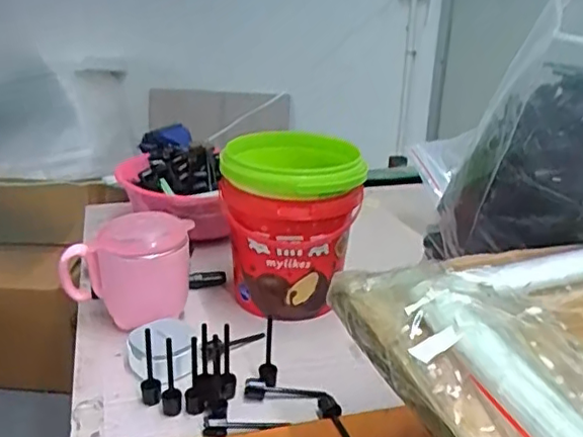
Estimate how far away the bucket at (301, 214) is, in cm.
58.5
